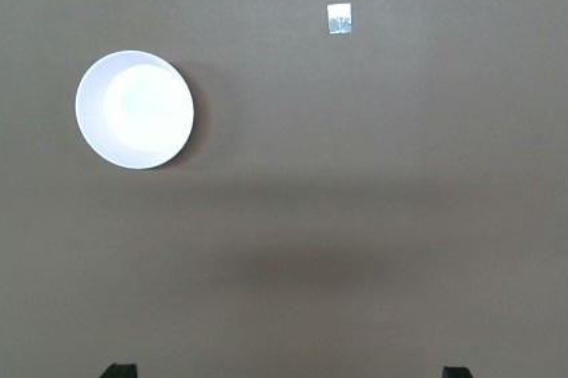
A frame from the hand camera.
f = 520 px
Is the pink bowl near (136, 111) over 2 inches wide?
A: No
B: Yes
B
For horizontal centring in the photo, must the pink bowl near (136, 111) travel left or right?
A: right
B: left
A
